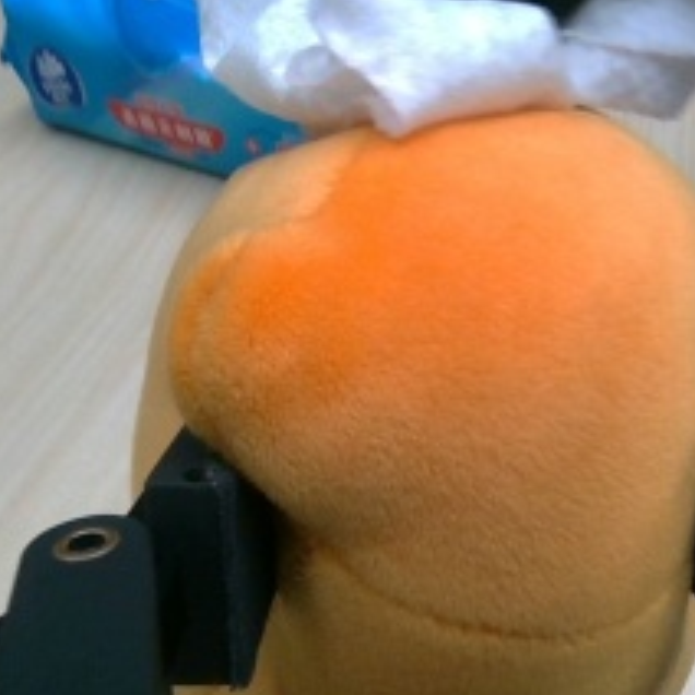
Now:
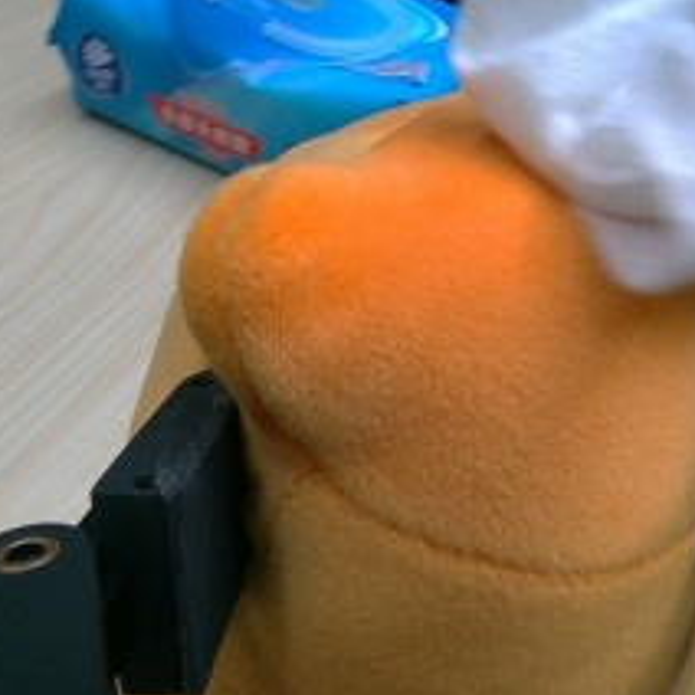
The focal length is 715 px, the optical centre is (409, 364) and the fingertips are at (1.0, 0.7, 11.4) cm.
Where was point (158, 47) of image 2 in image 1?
[108, 53]
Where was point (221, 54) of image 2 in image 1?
[170, 51]
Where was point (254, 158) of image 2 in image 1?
[218, 150]
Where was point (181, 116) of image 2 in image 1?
[142, 117]
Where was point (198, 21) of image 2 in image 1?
[143, 21]
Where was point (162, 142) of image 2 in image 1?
[128, 146]
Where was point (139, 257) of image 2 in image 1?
[121, 262]
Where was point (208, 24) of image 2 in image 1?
[153, 23]
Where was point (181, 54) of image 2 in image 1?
[132, 56]
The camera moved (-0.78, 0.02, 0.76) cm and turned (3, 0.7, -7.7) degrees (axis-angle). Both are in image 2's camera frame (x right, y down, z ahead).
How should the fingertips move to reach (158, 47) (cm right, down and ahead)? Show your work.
Match in image 1: (108, 53)
Lens distortion: small, but the point shifts too little to triangulate reliably
Estimated depth ≈ 28.9 cm
Right of the camera ≈ -10.2 cm
Down from the camera ≈ -13.0 cm
Offset = (right, down, depth) - fingertips = (-10.2, -13.0, 28.9) - (1.0, 0.7, 11.4) = (-11.2, -13.7, 17.5) cm
Between the fingers? no
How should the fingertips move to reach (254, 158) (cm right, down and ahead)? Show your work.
Match in image 1: (218, 150)
Lens distortion: small
Without the rotation = (218, 150) rotated by (-3, -0.7, 7.7) degrees = (239, 166)
Disparity in x = 239 - 254 = -15 px
Pixels from centre = 239 - 409 = -170 px
Depth = (focal length × move right - pixels from centre × move ahead) / disparity = (715 × (-0.78) - (-170) × 0.76) / (-15) = (-557.7 - (-129.2)) / (-15) = -428.5 / (-15) = 28.6 cm
Right of the camera = (x - centre x) × depth / focal length = (254 - 409) × 28.6 / 715 = -6.2 cm
Down from the camera = (y - centre y) × depth / focal length = (158 - 364) × 28.6 / 715 = -8.2 cm
Offset = (right, down, depth) - fingertips = (-6.2, -8.2, 28.6) - (1.0, 0.7, 11.4) = (-7.2, -8.9, 17.2) cm
Between the fingers? no
